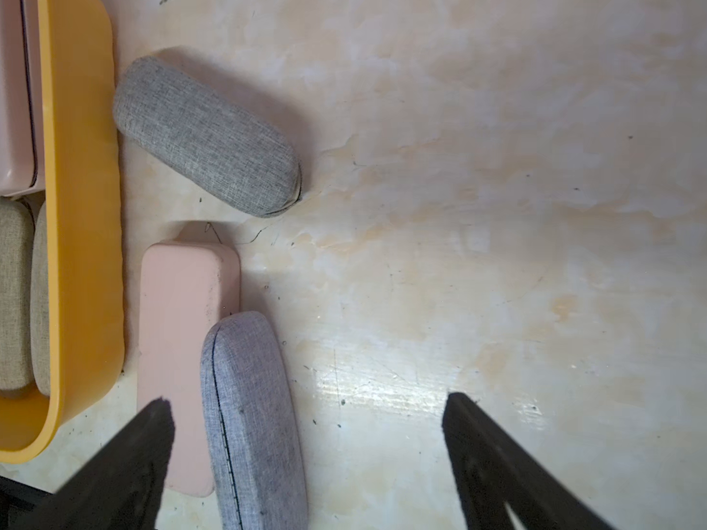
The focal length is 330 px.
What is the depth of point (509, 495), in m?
0.072
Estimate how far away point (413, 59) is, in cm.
21.6
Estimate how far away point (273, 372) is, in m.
0.212
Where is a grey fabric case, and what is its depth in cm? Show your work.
Position in the image: (199, 134)
Edges: (185, 176), (230, 103)
Apparent size = √((230 - 185)² + (176 - 103)²) = 86 px
True size ≈ 5.5 cm
Distance = focal length × true size / apparent size = 330 × 5.5 / 86 = 21.1 cm
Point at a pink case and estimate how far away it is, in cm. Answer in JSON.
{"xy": [189, 276], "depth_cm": 22.9}
